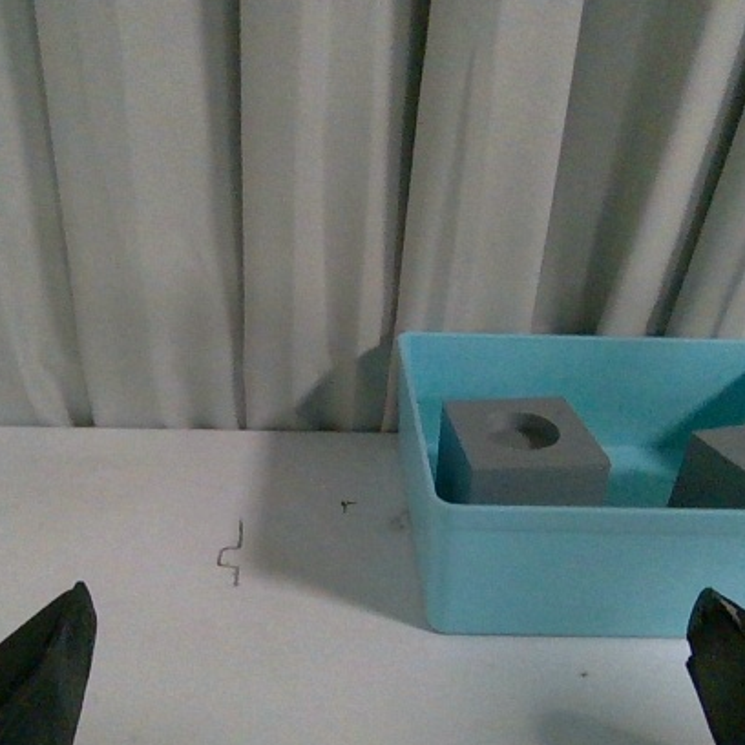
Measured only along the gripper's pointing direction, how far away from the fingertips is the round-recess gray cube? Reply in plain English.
About 0.304 meters, forward only.
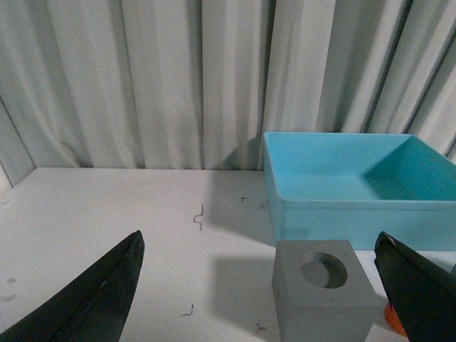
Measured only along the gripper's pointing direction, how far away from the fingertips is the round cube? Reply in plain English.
About 0.101 meters, forward only.
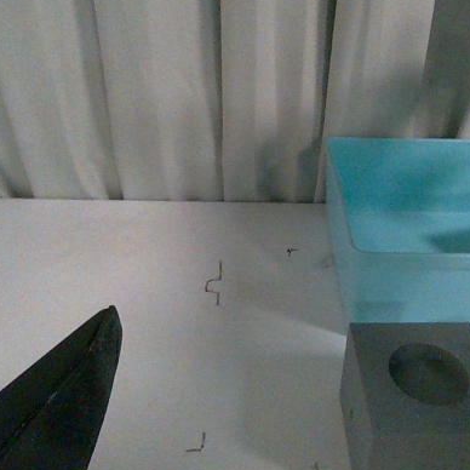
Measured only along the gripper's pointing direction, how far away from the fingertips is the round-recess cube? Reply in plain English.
About 0.112 meters, forward only.
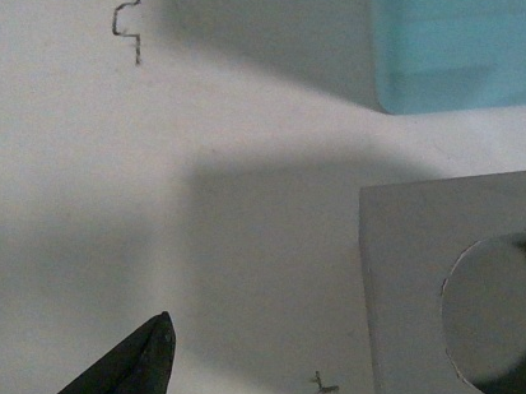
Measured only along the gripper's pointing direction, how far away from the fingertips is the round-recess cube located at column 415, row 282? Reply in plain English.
About 0.042 meters, forward only.
